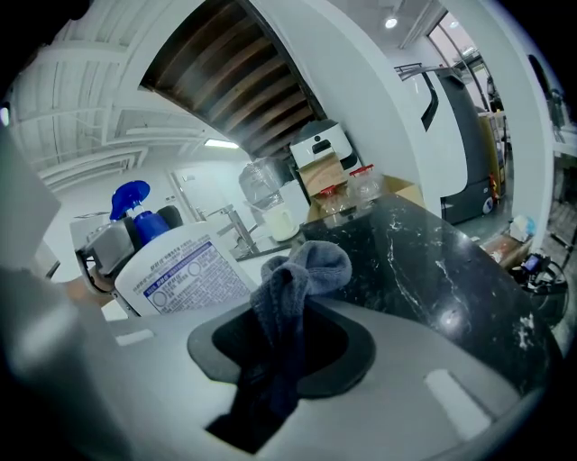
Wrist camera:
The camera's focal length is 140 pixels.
* **point (192,131) camera depth (metres):** 1.87
* **point (407,160) depth (from camera) (metres):** 0.45
* **distance from point (286,130) to point (300,147) (metres):** 1.10
* **sensor-to-point (404,149) distance (metres):** 0.43
* **distance from camera to point (266,117) (metres):** 1.59
* **distance from point (192,131) to point (404,149) (metres):** 2.97
* **point (300,147) vs point (286,130) nearer camera:** point (300,147)
* **viewer distance to point (312,195) (metres):** 1.00
